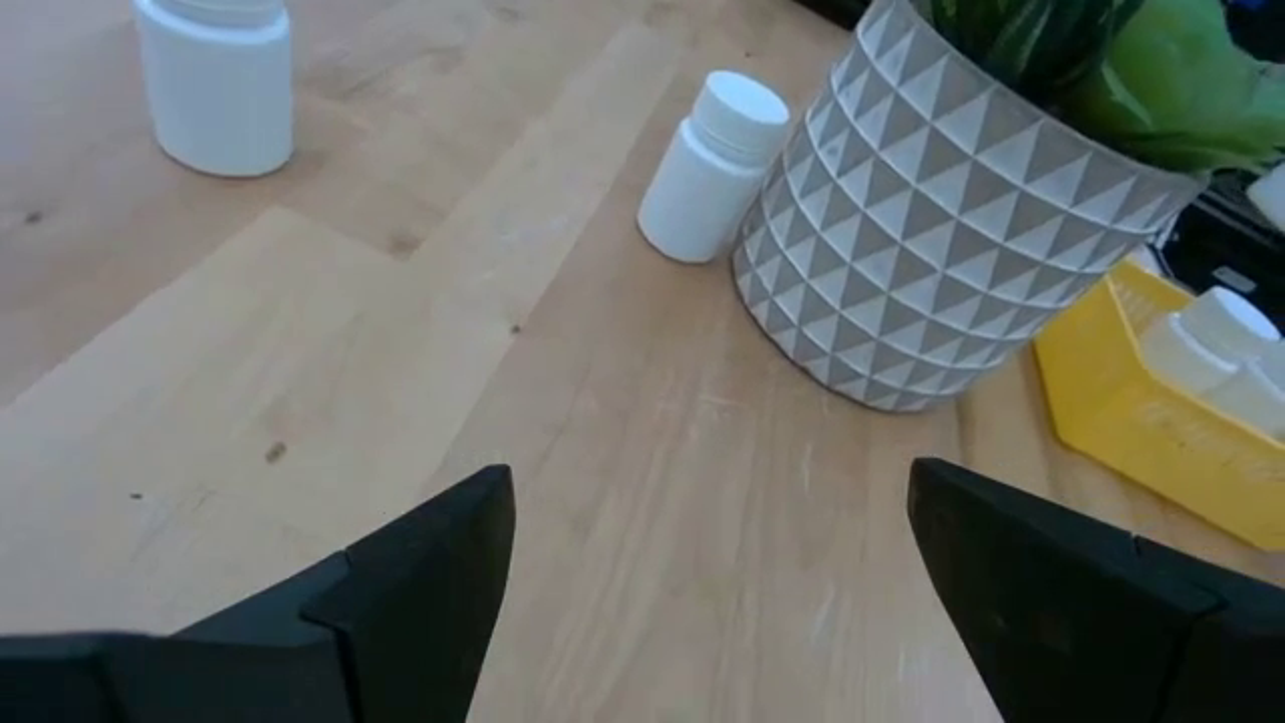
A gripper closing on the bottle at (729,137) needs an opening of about 3.8 cm.
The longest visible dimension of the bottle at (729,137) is 7.7 cm.
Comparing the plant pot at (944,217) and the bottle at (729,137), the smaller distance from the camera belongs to the plant pot.
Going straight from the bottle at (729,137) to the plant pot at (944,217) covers 8.2 cm.
